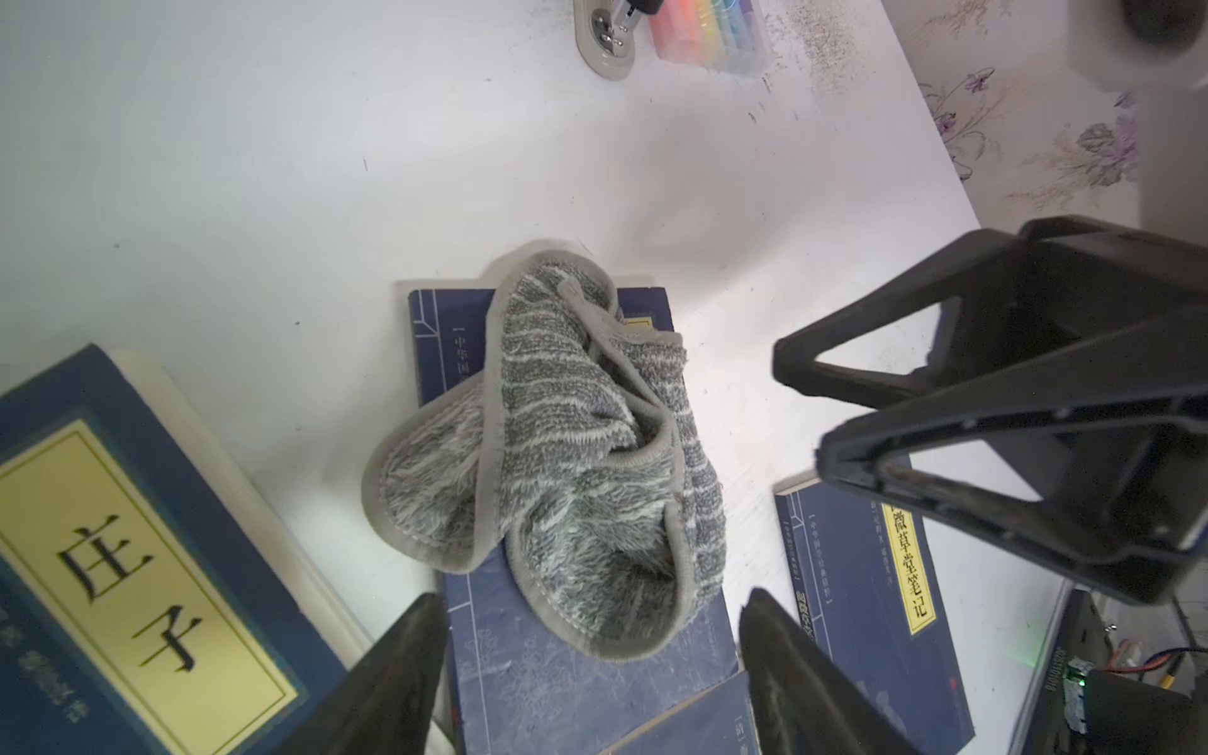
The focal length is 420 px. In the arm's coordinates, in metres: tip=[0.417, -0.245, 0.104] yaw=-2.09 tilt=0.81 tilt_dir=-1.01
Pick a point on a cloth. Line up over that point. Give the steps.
Cloth: at (568, 458)
Going straight down, the gripper lands at: (511, 556)
Gap right in the image ≈ 0.010 m
Gap up in the image ≈ 0.033 m
Image right, in the arm's axes = (cos(yaw), sin(yaw)) = (cos(-2.09), sin(-2.09)) = (-0.496, -0.868)
Image up, in the arm's axes = (-sin(yaw), cos(yaw)) = (0.868, -0.496)
Move = gap right × image right + gap up × image up = 0.010 × (-0.496, -0.868) + 0.033 × (0.868, -0.496) = (0.024, -0.025) m
New position = tip + move = (0.417, -0.245) + (0.024, -0.025) = (0.441, -0.270) m
Distance to move = √(0.024² + (-0.025)²) = 0.035 m
Lined up to begin with (within 0.02 m)? 0.035 ≥ 0.02, so no
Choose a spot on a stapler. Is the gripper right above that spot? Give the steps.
Stapler: at (604, 32)
Going straight down, the gripper lands at: (511, 556)
Gap right in the image ≈ 0.045 m
Gap up in the image ≈ 0.260 m
Image right, in the arm's axes = (cos(yaw), sin(yaw)) = (cos(-2.09), sin(-2.09)) = (-0.496, -0.868)
Image up, in the arm's axes = (-sin(yaw), cos(yaw)) = (0.868, -0.496)
Move = gap right × image right + gap up × image up = 0.045 × (-0.496, -0.868) + 0.260 × (0.868, -0.496) = (0.203, -0.168) m
New position = tip + move = (0.417, -0.245) + (0.203, -0.168) = (0.620, -0.413) m
Distance to move = √(0.203² + (-0.168)²) = 0.264 m
Lined up (within 0.02 m)? 0.264 ≥ 0.02, so no
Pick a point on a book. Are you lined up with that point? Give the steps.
Book: at (555, 674)
Going straight down, the gripper lands at: (511, 556)
Gap right in the image ≈ 0.024 m
Gap up in the image ≈ -0.046 m
Image right, in the arm's axes = (cos(yaw), sin(yaw)) = (cos(-2.09), sin(-2.09)) = (-0.496, -0.868)
Image up, in the arm's axes = (-sin(yaw), cos(yaw)) = (0.868, -0.496)
Move = gap right × image right + gap up × image up = 0.024 × (-0.496, -0.868) + (-0.046) × (0.868, -0.496) = (-0.052, 0.002) m
New position = tip + move = (0.417, -0.245) + (-0.052, 0.002) = (0.365, -0.243) m
Distance to move = √((-0.052)² + 0.002²) = 0.052 m
Lined up (within 0.02 m)? 0.052 ≥ 0.02, so no
